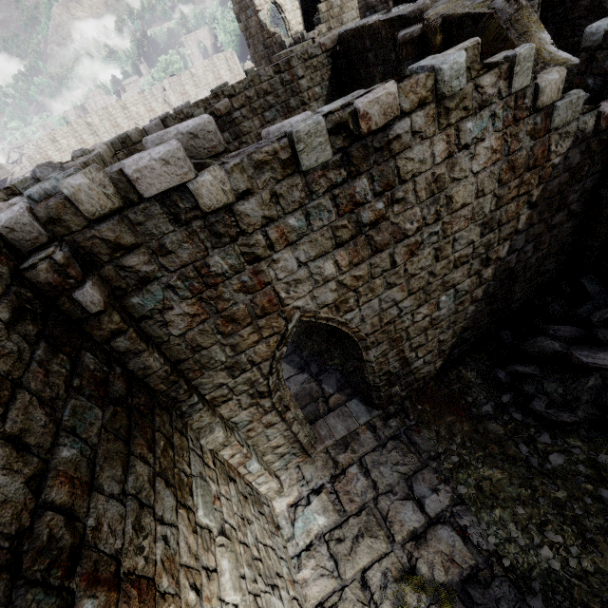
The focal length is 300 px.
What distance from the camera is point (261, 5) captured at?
18234mm

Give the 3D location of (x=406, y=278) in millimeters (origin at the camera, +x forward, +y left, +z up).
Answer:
(5328, -1790, 441)

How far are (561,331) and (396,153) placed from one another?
5.77 meters

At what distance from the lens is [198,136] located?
345cm

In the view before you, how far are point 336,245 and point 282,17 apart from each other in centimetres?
2568

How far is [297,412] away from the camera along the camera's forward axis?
639 centimetres

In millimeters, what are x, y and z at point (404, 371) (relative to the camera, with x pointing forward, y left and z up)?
(7023, -2316, -1569)

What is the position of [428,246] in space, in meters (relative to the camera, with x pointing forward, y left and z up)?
(5.09, -2.09, 0.96)

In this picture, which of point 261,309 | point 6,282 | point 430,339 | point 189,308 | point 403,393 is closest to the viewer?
point 6,282

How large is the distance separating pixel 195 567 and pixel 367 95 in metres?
5.46

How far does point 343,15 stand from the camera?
17875 mm

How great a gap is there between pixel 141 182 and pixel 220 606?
455 cm

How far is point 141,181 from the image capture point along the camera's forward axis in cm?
304

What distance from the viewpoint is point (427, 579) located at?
5.27 m

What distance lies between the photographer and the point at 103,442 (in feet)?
9.19

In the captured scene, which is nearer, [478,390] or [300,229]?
[300,229]

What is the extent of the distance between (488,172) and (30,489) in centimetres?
632

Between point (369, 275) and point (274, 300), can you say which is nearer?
point (274, 300)

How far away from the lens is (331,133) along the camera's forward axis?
3.55m

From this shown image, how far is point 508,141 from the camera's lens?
4.59m

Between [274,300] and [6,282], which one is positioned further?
[274,300]

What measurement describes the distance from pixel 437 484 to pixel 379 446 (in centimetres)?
134

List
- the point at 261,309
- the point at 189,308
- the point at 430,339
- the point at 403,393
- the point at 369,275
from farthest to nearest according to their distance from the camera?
the point at 403,393 → the point at 430,339 → the point at 369,275 → the point at 261,309 → the point at 189,308
